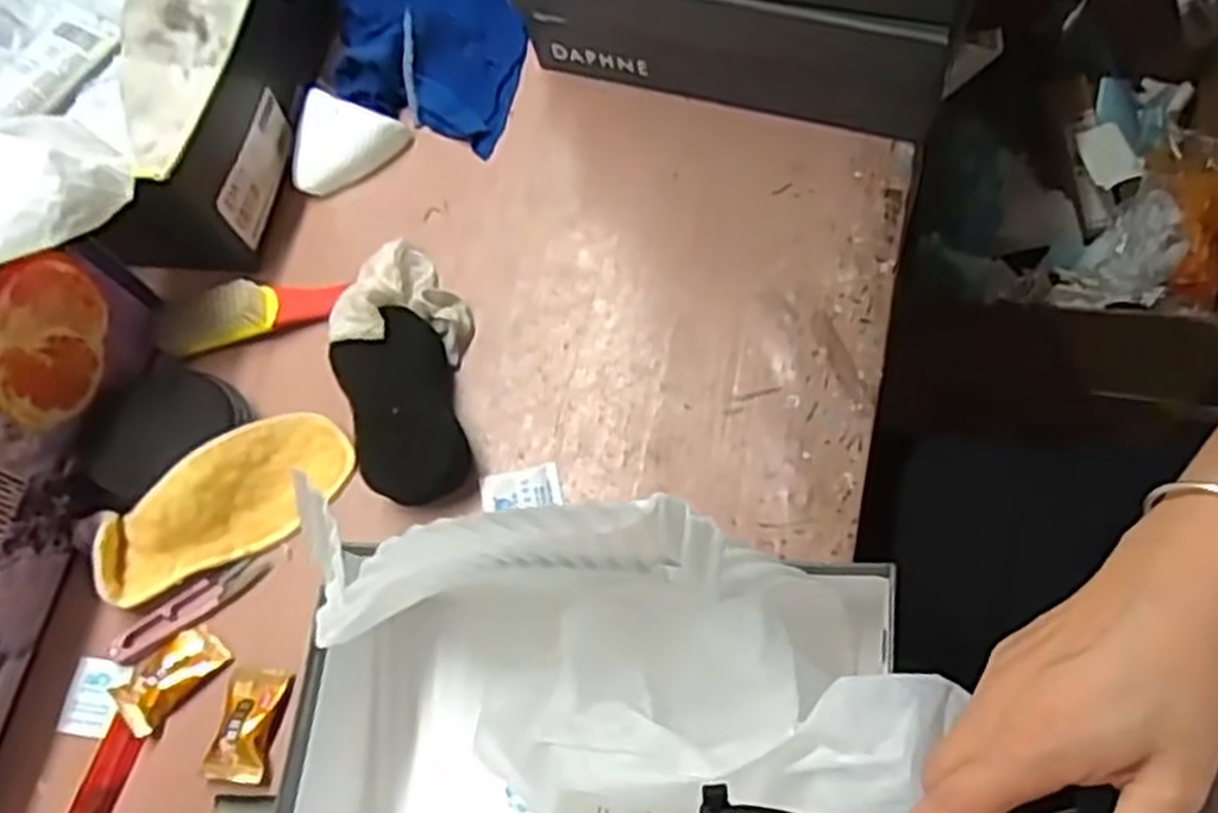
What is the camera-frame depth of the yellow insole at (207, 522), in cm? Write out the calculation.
Edges: (90, 562), (354, 447)
Physical span across the view ≈ 17.9 cm
Span in pixels = √((354 - 90)² + (562 - 447)²) = 288 px
Focal length ≈ 920 px
Depth = focal length × physical span / span in pixels = 920 × 17.9 / 288 = 57.2 cm
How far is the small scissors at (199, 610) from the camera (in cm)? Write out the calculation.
Edges: (109, 656), (272, 556)
Physical span across the view ≈ 11.8 cm
Span in pixels = √((272 - 109)² + (656 - 556)²) = 191 px
Depth = focal length × physical span / span in pixels = 920 × 11.8 / 191 = 56.8 cm
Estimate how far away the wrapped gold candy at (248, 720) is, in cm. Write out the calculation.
Edges: (262, 668), (230, 786)
Physical span across the view ≈ 7.2 cm
Span in pixels = √((262 - 230)² + (786 - 668)²) = 122 px
Depth = focal length × physical span / span in pixels = 920 × 7.2 / 122 = 54.3 cm
